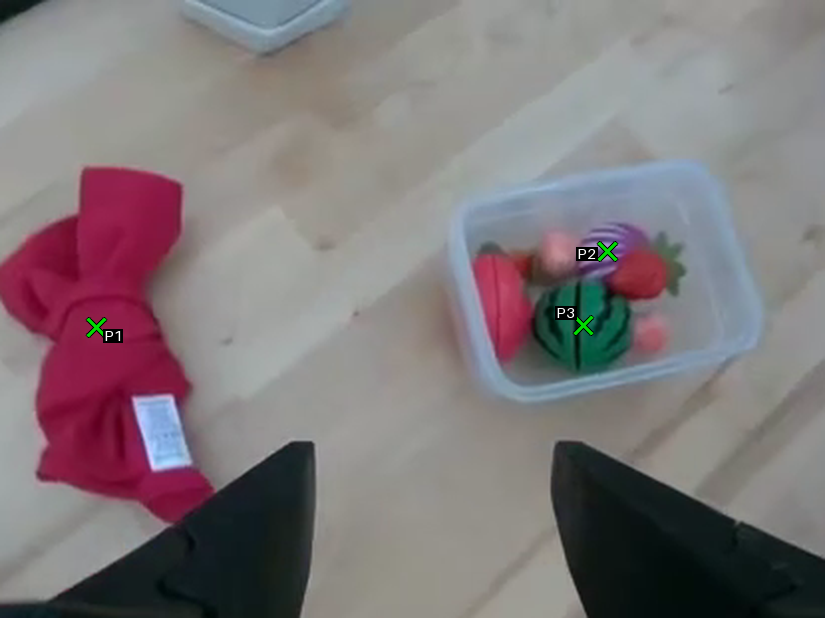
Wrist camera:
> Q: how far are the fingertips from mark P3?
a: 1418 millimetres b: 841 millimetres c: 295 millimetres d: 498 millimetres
c
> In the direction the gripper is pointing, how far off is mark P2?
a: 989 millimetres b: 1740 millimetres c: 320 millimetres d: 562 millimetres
c
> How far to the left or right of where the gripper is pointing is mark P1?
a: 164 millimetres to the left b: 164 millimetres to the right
a
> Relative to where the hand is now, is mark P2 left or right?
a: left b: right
b
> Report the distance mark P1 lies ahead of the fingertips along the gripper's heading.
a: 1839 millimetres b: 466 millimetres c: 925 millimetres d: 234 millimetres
d
